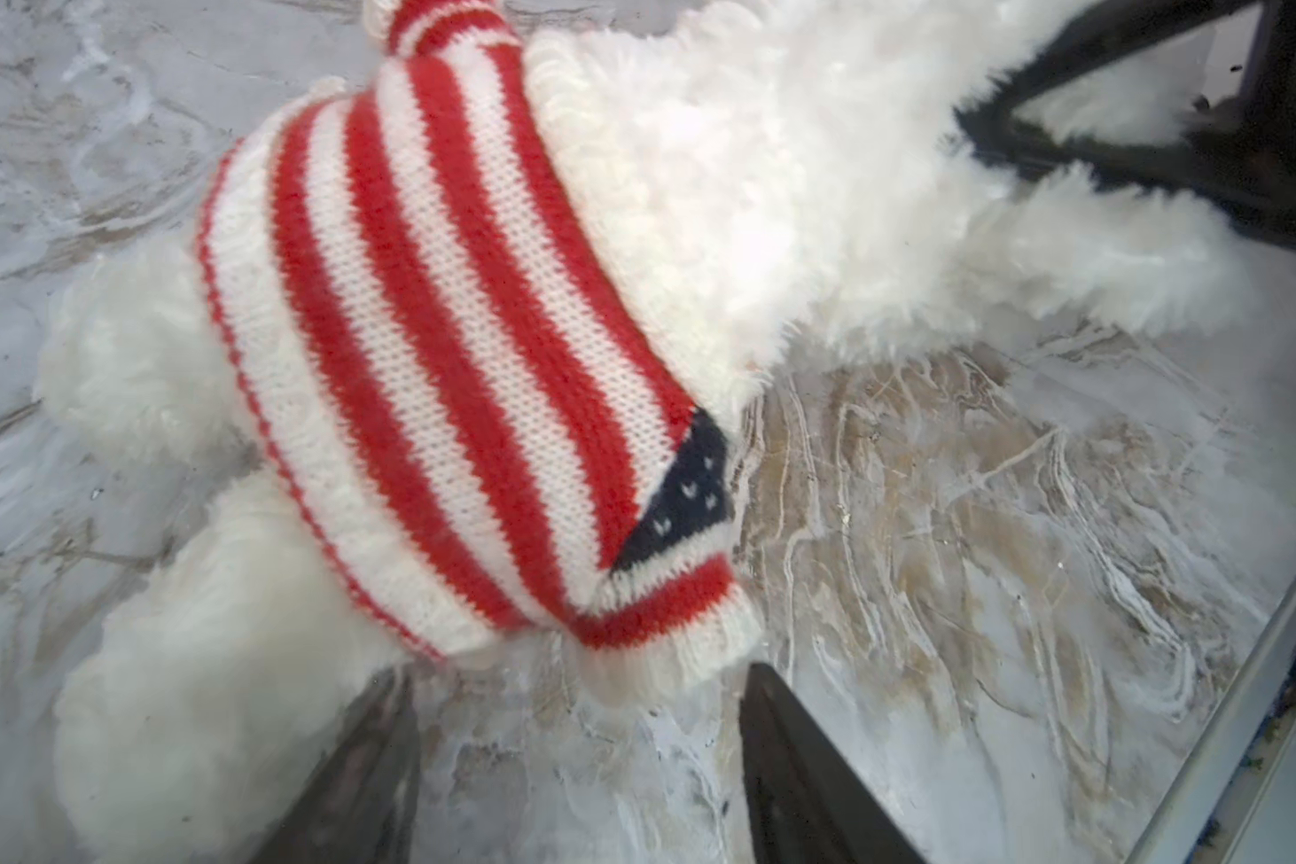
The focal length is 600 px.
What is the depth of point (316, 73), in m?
0.33
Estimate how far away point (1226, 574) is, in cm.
25.6
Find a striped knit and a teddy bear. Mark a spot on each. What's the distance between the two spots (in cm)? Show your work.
Striped knit: pixel (493, 448), depth ~ 10.7 cm
Teddy bear: pixel (498, 276), depth ~ 10.7 cm
Difference in the image plane ~ 2.9 cm
Depth difference = 10.7 - 10.7 = 0.0 cm
Distance = sqrt(difference in the image plane**2 + depth difference**2) = sqrt(2.9**2 + 0.0**2) = 2.9 cm
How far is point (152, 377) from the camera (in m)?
0.14
